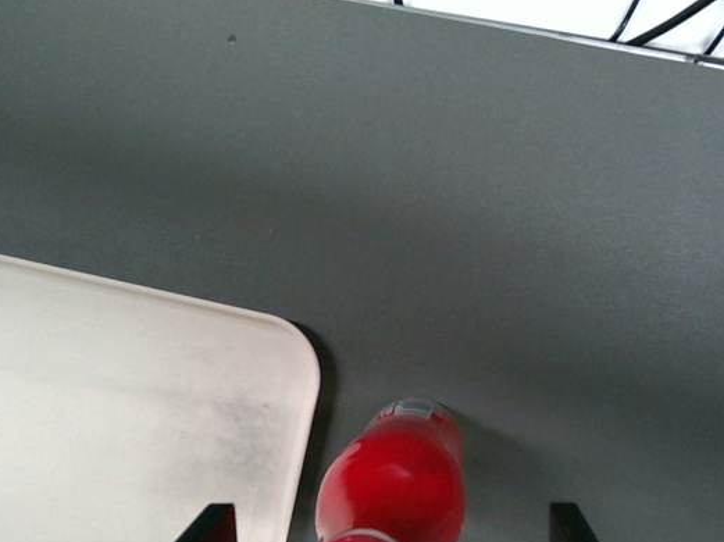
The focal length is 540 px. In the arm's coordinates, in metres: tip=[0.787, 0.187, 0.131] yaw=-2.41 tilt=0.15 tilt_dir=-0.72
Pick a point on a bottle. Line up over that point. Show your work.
Bottle: pixel (391, 495)
Where the gripper would land: (386, 514)
Gap right in the picture ≈ 0.002 m
Gap up in the picture ≈ 0.005 m
Picture right, in the arm's axes = (cos(yaw), sin(yaw)) = (cos(-2.41), sin(-2.41)) = (-0.744, -0.668)
Picture up, in the arm's axes = (-sin(yaw), cos(yaw)) = (0.668, -0.744)
Move = gap right × picture right + gap up × picture up = 0.002 × (-0.744, -0.668) + 0.005 × (0.668, -0.744) = (0.002, -0.005) m
New position = tip + move = (0.787, 0.187) + (0.002, -0.005) = (0.789, 0.182) m
Distance to move = √(0.002² + (-0.005)²) = 0.005 m
Lined up before moving (within 0.02 m)? 0.005 < 0.02, so yes
